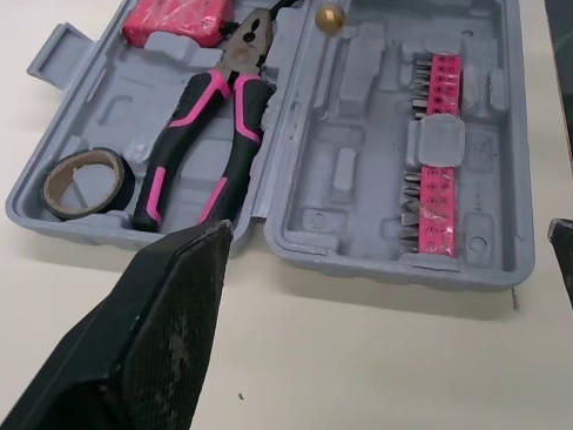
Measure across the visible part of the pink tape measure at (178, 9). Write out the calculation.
Physical size ≈ 6.1 cm
Edges: (133, 9), (233, 9)
Apparent size = 233 − 133 = 100 px
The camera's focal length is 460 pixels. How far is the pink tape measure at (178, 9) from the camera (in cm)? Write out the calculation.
Depth = focal length × physical size / apparent size = 460 × 6.1 / 100 = 28.1 cm
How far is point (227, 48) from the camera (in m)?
0.270
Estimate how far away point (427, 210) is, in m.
0.211
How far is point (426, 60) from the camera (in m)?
0.268
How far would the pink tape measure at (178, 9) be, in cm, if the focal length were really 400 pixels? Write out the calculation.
Depth = focal length × physical size / apparent size = 400 × 6.1 / 100 = 24.4 cm
